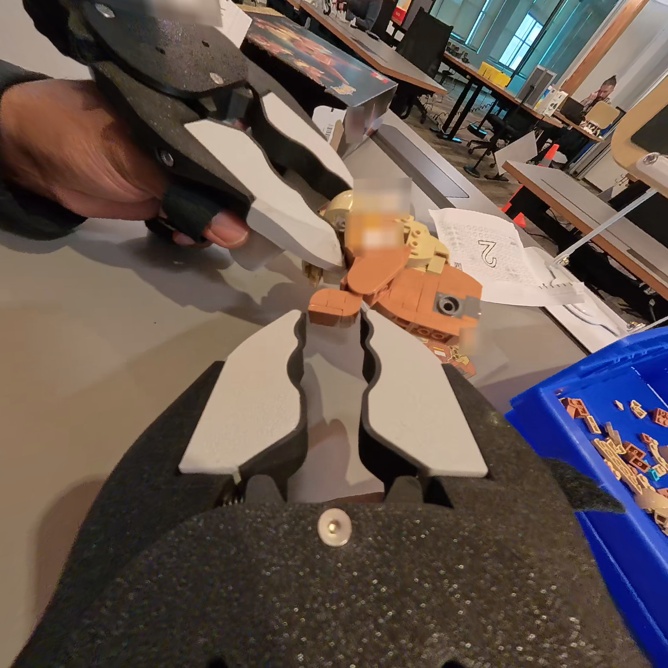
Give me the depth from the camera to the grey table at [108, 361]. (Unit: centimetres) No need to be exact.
16
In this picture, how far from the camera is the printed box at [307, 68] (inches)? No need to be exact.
14
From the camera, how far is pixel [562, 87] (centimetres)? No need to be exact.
457
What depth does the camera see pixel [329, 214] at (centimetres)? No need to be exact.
15
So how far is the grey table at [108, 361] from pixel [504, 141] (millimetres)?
5743
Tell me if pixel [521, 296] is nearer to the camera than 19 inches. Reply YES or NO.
YES
